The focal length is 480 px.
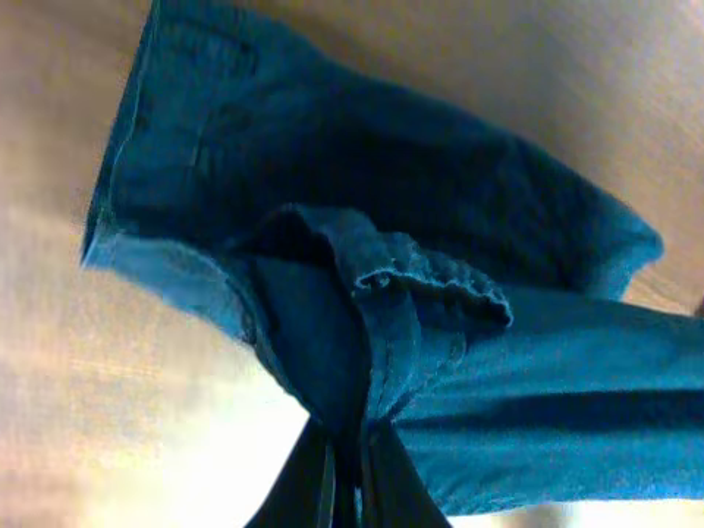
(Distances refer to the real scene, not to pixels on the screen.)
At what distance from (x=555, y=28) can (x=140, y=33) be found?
32.4cm

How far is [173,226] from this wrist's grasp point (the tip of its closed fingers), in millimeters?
209

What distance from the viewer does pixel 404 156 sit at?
33.2 centimetres

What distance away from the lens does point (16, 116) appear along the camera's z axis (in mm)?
242

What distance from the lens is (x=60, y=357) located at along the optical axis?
26.9cm

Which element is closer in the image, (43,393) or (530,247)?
(43,393)

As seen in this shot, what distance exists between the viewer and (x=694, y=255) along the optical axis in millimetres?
542

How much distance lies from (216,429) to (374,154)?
0.213 m

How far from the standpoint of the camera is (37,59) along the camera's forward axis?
24.2 cm

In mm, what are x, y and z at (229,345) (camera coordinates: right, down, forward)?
(-80, 53, 312)

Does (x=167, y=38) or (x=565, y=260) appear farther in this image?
(x=565, y=260)

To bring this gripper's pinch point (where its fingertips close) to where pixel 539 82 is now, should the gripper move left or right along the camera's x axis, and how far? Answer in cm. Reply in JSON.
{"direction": "right", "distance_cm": 15.7}

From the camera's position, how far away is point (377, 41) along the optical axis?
325 millimetres

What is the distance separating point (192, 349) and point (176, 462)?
0.077 m

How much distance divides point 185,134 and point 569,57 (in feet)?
1.086

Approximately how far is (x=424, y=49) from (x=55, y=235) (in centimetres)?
26.9

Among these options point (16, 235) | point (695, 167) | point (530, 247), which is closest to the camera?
point (16, 235)

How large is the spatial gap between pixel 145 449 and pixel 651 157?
522 mm

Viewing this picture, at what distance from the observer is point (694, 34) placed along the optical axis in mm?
478

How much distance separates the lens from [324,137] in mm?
306

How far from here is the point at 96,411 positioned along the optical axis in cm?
28.2

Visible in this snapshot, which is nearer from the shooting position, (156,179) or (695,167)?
(156,179)

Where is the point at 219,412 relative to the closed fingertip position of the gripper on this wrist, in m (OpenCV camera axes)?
(-0.088, 0.065, 0.221)

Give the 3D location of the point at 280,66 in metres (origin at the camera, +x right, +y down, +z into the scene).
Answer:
(-0.042, -0.117, 0.282)

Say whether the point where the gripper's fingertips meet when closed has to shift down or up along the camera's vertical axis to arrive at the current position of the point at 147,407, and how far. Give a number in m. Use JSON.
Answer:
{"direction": "down", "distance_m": 0.055}

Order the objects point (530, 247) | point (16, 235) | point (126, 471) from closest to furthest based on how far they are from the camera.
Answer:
point (16, 235) < point (126, 471) < point (530, 247)

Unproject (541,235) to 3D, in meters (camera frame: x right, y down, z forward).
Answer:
(0.163, -0.025, 0.408)
